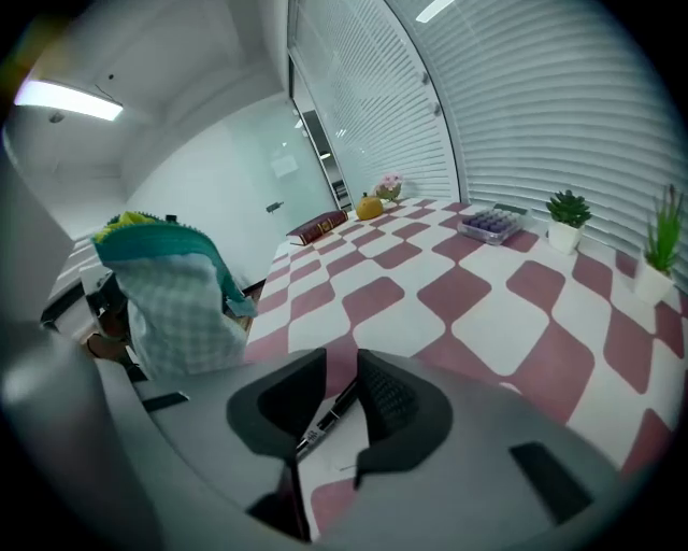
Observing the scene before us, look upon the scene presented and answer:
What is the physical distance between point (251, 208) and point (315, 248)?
1959 millimetres

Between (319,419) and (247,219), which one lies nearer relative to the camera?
(319,419)

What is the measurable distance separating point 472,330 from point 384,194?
57.6 cm

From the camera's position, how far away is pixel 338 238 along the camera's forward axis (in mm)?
488

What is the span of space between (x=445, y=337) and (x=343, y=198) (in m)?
2.365

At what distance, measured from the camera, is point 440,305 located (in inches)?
6.67

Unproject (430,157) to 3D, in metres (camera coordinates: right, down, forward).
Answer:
(0.275, -0.366, 0.423)

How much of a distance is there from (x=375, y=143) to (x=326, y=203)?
1.572m

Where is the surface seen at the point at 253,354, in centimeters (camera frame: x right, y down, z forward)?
(-13.7, 12.4, 21.0)

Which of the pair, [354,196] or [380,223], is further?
[354,196]

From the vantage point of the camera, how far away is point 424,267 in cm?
23.4

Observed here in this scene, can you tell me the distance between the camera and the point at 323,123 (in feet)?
3.401

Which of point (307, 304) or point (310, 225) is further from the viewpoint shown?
point (310, 225)

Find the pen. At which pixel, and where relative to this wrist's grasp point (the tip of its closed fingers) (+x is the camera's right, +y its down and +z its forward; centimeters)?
(329, 414), offset (-0.6, 6.9, 0.6)

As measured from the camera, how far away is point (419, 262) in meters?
0.249

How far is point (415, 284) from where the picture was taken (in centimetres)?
21.3

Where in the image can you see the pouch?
[172, 290]

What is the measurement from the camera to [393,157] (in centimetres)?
58.9

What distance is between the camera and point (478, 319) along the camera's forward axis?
0.135 m
